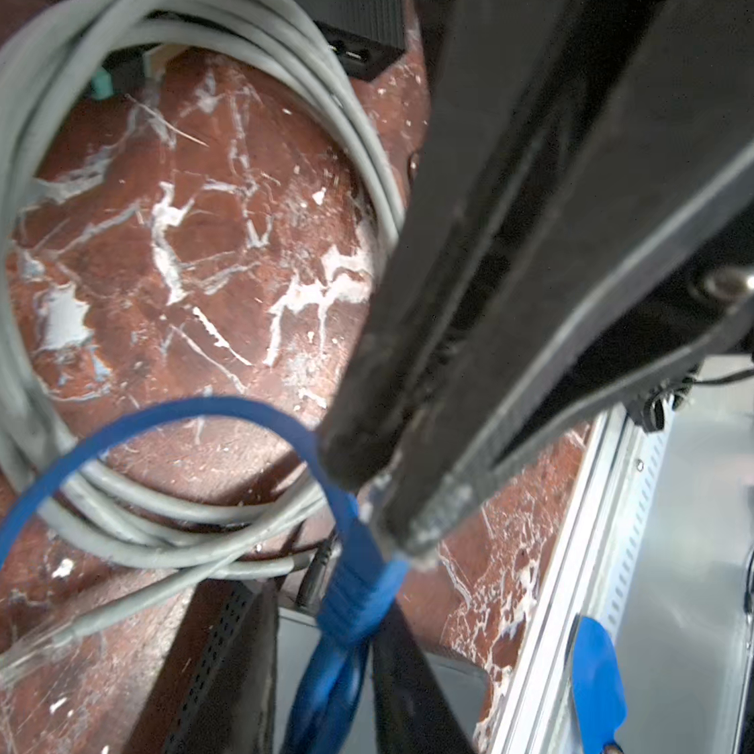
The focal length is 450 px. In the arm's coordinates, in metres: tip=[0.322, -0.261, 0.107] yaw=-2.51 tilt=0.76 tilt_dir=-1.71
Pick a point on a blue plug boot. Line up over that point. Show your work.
Blue plug boot: pixel (363, 587)
Going straight down, the gripper lands at: (321, 622)
Gap right in the image ≈ -0.003 m
Gap up in the image ≈ 0.012 m
Image right, in the arm's axes = (cos(yaw), sin(yaw)) = (cos(-2.51), sin(-2.51)) = (-0.807, -0.590)
Image up, in the arm's axes = (-sin(yaw), cos(yaw)) = (0.590, -0.807)
Move = gap right * image right + gap up * image up = -0.003 * (-0.807, -0.590) + 0.012 * (0.590, -0.807) = (0.010, -0.008) m
New position = tip + move = (0.322, -0.261) + (0.010, -0.008) = (0.332, -0.269) m
Length of the move = sqrt(0.010^2 + (-0.008)^2) = 0.013 m
Lined up before the move (within 0.02 m)? 0.013 < 0.02, so yes
